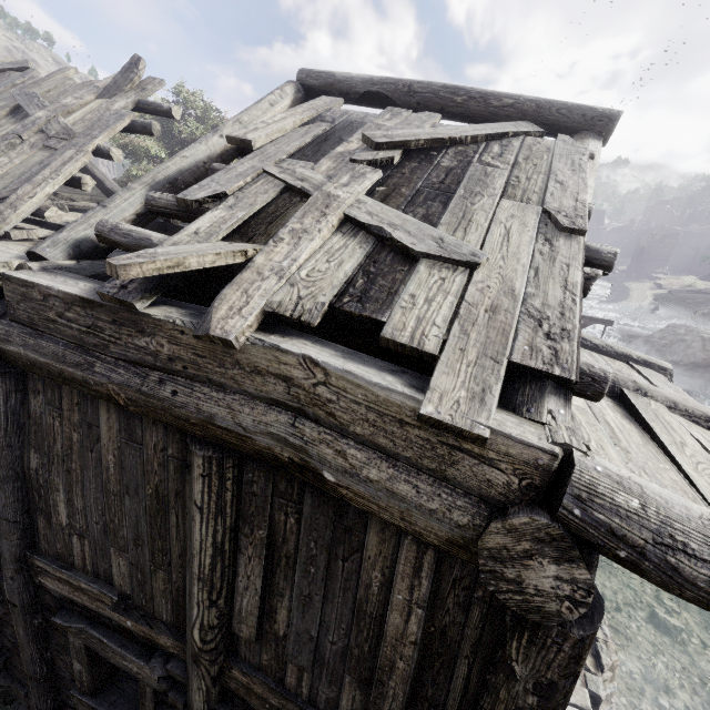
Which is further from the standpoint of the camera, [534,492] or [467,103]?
[467,103]

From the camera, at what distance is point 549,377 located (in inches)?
84.9

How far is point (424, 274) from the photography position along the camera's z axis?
2.60 meters

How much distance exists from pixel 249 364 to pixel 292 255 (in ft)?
3.07

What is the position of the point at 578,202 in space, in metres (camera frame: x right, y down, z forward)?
(2.10, -1.43, 3.33)

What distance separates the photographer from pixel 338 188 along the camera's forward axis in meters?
3.34

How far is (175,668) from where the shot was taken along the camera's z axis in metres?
3.33

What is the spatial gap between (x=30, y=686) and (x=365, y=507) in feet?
18.3

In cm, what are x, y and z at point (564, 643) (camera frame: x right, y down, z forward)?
(110, 152, 187)

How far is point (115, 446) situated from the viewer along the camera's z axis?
2951 mm

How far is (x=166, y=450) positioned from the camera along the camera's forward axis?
109 inches

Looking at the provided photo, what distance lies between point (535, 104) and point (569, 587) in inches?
228

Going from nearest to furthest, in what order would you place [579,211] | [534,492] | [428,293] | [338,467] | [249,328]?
[534,492]
[338,467]
[249,328]
[428,293]
[579,211]

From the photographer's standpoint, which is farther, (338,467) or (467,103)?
(467,103)

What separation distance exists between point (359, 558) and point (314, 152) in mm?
4190

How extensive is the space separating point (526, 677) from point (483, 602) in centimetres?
42

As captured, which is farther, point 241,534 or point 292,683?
point 292,683

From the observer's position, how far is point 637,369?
5004mm

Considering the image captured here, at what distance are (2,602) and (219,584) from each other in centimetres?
372

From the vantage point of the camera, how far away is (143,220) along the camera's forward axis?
4125 millimetres

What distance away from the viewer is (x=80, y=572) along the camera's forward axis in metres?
3.60

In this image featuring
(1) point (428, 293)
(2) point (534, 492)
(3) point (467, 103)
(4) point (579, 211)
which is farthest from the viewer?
(3) point (467, 103)

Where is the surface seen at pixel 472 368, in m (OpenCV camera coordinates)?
(0.69, 0.08, 2.08)
